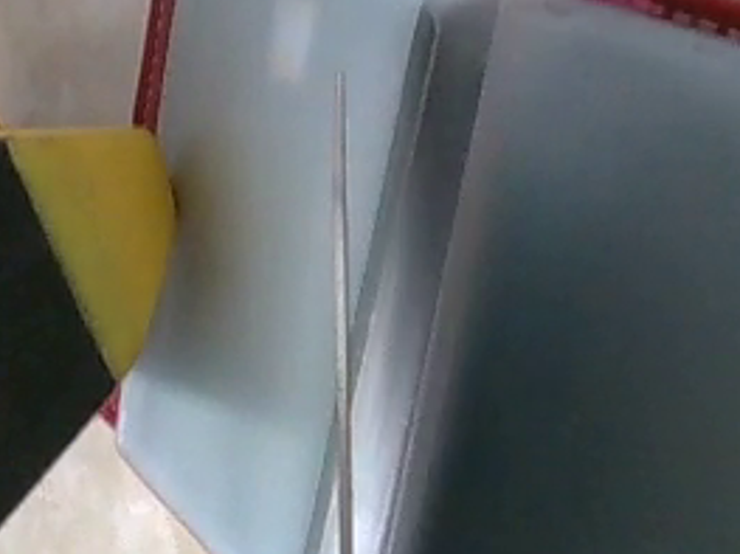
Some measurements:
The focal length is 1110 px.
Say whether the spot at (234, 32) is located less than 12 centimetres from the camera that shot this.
No
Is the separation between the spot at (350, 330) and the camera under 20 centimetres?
Yes
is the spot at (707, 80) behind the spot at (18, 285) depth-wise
No
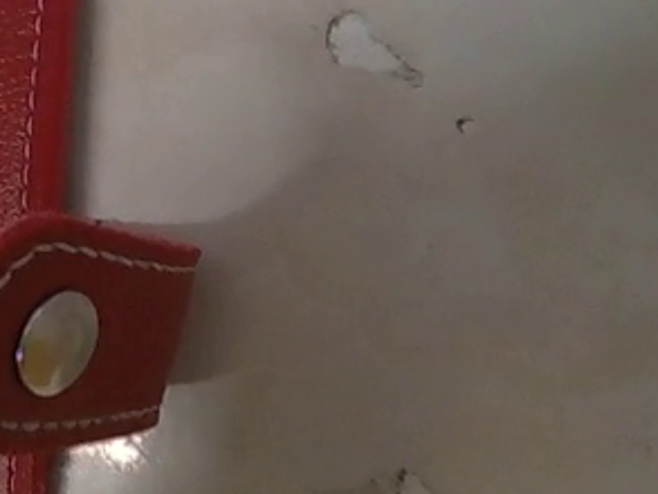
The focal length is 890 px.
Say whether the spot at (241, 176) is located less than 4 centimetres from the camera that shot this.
No
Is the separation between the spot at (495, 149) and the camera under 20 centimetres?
Yes
